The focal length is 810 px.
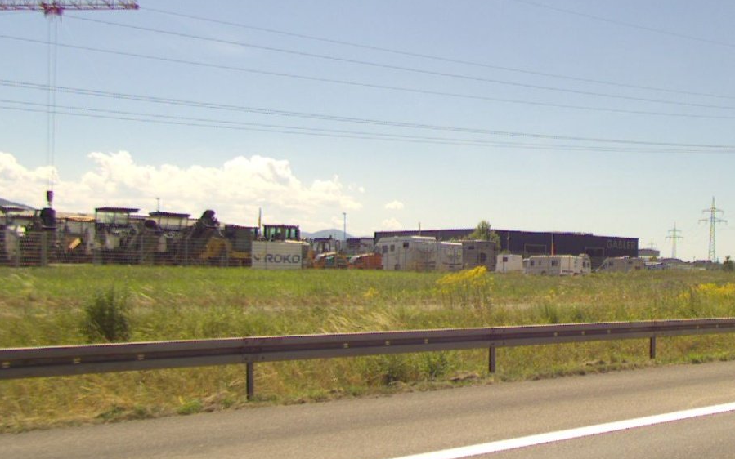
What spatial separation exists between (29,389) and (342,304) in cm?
651

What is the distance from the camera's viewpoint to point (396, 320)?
13.6m

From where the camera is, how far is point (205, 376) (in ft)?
41.1

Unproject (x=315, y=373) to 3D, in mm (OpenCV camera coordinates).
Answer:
(-806, 2258, 13312)

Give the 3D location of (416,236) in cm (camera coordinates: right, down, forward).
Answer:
(390, 55, 6262)

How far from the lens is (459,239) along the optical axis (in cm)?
6812

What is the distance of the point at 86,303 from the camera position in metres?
13.1

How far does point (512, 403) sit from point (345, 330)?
4.45 meters

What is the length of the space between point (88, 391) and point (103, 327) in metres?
1.70

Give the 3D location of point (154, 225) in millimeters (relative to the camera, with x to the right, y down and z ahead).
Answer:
(-12727, -108, 51720)

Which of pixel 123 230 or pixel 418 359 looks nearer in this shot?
pixel 418 359

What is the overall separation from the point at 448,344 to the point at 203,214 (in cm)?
4296

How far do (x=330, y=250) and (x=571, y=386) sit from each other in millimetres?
55962

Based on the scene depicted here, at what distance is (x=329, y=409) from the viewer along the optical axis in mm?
9152

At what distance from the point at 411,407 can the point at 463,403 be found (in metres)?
0.71

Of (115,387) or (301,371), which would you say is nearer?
(115,387)

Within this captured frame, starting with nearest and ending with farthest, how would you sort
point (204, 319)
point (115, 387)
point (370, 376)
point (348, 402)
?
point (348, 402), point (115, 387), point (370, 376), point (204, 319)

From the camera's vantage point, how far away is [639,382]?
11.0m

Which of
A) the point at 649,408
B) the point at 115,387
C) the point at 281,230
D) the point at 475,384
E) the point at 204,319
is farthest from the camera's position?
the point at 281,230

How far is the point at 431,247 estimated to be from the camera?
63.1 meters

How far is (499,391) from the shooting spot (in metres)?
10.3

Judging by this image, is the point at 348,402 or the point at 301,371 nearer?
the point at 348,402

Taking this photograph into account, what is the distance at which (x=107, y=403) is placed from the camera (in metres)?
11.1
